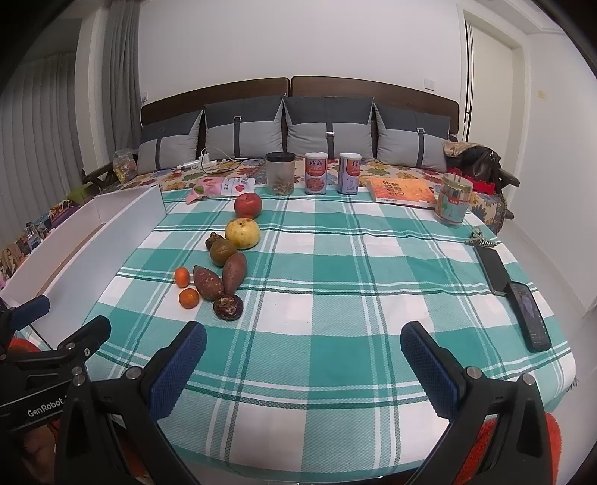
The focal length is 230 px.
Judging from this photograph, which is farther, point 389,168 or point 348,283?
point 389,168

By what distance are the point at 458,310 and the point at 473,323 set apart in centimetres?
3.6

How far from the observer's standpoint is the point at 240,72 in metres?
1.229

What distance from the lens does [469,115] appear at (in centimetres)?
137.3

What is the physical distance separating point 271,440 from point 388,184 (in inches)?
27.88

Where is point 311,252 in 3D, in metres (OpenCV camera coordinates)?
(0.018, -0.008, 0.431)

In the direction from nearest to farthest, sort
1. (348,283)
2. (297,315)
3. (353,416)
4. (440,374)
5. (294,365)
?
(440,374)
(353,416)
(294,365)
(297,315)
(348,283)

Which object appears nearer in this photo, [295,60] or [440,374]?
[440,374]

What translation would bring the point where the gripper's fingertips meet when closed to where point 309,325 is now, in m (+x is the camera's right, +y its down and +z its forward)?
(0.010, 0.056, 0.169)

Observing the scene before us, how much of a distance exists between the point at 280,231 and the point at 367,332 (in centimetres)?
28.8

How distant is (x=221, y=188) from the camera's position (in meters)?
0.632

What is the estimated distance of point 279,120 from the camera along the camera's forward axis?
128.2 centimetres

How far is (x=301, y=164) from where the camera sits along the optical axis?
1206mm

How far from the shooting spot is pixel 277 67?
1212mm

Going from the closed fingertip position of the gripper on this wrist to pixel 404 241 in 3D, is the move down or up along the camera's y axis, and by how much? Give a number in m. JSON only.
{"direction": "up", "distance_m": 0.068}

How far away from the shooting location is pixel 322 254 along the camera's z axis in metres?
0.426

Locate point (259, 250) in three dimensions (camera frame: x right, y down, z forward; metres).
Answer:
(-0.080, -0.012, 0.435)

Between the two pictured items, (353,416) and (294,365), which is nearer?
(353,416)

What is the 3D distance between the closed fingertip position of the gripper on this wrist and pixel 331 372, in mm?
153

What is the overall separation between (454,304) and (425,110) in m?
1.594

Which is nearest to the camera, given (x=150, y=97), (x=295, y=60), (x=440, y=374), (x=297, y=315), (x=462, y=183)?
(x=440, y=374)

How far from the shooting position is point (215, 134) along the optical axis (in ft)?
4.224

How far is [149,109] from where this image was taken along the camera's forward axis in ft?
4.255

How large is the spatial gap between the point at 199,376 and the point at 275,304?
149 millimetres

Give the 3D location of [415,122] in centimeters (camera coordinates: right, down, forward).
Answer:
(74.5, -88.0, 118.5)

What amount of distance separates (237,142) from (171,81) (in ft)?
3.153

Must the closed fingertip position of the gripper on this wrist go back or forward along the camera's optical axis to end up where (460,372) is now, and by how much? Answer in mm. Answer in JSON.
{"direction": "back", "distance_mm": 70}
